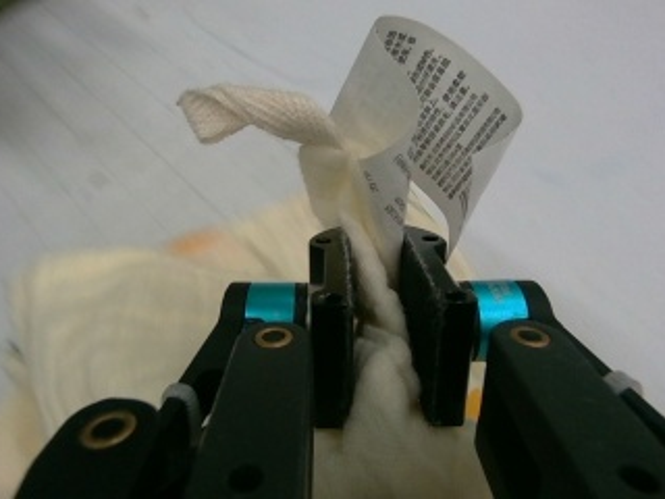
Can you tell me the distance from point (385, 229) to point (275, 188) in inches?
4.86

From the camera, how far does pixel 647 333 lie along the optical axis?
0.536 feet

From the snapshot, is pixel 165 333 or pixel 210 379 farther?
pixel 165 333

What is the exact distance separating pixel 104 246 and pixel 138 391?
8.2 centimetres

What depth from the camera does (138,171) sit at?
0.772 feet

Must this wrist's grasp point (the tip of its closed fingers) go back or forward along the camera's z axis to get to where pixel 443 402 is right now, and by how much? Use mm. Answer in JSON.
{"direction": "back", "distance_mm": 29}

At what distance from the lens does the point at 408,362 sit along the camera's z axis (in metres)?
0.093

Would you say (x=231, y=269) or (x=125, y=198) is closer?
(x=231, y=269)

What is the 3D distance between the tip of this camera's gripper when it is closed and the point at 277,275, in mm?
87

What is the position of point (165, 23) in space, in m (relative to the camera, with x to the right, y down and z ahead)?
(-0.112, -0.152, 0.300)

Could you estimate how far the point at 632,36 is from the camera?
23.7 centimetres

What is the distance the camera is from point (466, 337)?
0.263 ft

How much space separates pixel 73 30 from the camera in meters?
0.311

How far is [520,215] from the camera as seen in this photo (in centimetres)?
19.4

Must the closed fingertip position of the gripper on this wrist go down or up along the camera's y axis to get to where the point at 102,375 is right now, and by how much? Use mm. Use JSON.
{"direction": "down", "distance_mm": 41}

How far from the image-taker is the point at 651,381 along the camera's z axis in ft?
0.511

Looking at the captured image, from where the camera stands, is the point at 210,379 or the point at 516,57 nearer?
the point at 210,379

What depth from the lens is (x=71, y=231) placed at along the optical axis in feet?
0.725

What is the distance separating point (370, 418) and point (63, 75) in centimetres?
30.6

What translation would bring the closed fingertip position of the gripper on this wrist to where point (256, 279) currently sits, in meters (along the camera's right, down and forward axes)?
(-0.040, 0.007, 0.081)

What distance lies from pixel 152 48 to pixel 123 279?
17.3cm

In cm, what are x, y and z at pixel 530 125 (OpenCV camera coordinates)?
(9.5, -5.9, 21.7)

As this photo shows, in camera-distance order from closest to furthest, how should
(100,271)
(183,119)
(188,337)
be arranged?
1. (188,337)
2. (100,271)
3. (183,119)

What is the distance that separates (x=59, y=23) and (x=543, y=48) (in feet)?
1.057

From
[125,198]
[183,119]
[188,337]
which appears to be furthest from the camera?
[183,119]

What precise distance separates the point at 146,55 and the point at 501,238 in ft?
0.800

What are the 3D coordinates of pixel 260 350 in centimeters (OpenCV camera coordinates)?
(-1.0, 1.5, 6.5)
